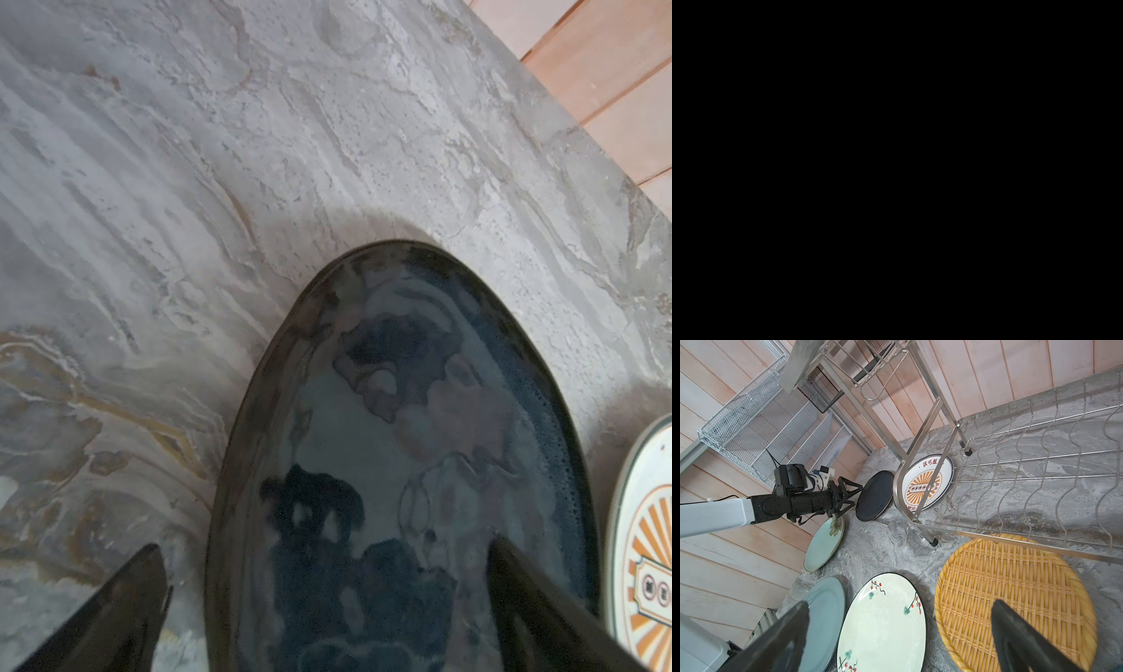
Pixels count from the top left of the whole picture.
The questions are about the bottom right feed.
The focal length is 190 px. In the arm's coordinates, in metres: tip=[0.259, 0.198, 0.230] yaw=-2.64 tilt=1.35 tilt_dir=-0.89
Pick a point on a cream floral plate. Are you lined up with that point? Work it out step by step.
Cream floral plate: pixel (885, 624)
Where the gripper would land if lowered vertically: (1011, 669)
Gap right in the image ≈ -0.184 m
Gap up in the image ≈ 0.075 m
Image right, in the arm's axes = (cos(yaw), sin(yaw)) = (cos(-2.64), sin(-2.64)) = (-0.877, -0.481)
Image up, in the arm's axes = (-sin(yaw), cos(yaw)) = (0.481, -0.877)
Move = gap right × image right + gap up × image up = -0.184 × (-0.877, -0.481) + 0.075 × (0.481, -0.877) = (0.197, 0.023) m
New position = tip + move = (0.259, 0.198) + (0.197, 0.023) = (0.456, 0.221) m
Distance to move = √(0.197² + 0.023²) = 0.198 m
Lined up (within 0.02 m)? 0.198 ≥ 0.02, so no
